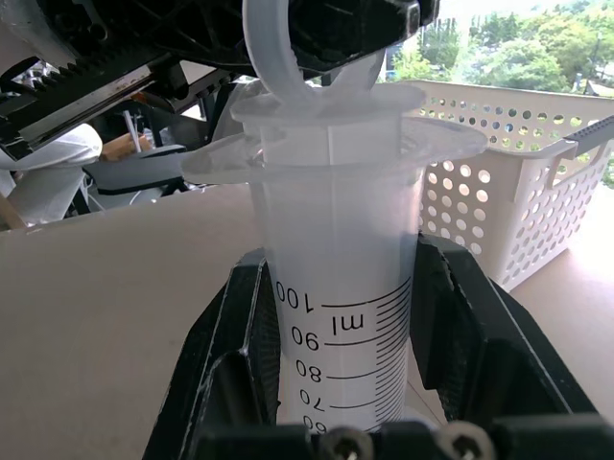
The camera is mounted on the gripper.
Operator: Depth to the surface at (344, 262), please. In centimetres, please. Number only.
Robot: 7.2
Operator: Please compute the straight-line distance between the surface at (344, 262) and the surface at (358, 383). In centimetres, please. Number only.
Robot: 3.1
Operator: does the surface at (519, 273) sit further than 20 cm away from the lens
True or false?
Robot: true
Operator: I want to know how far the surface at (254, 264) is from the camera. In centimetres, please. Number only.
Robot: 8.0
